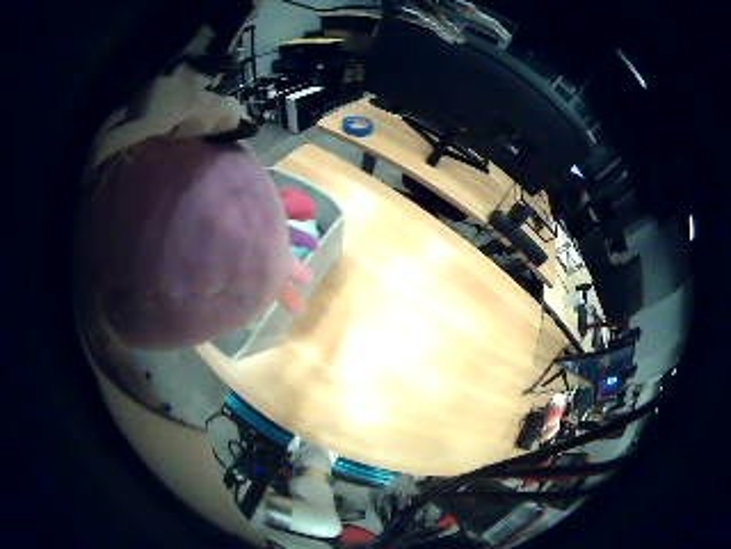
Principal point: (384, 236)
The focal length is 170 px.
Prompt: Is the surface at (480, 193) out past 0.37 m from the camera?
Response: Yes

Prompt: i need the depth for the surface at (517, 289)
Response: 0.545 m

Prompt: Depth estimate for the surface at (266, 147), please.
Response: 1.454 m

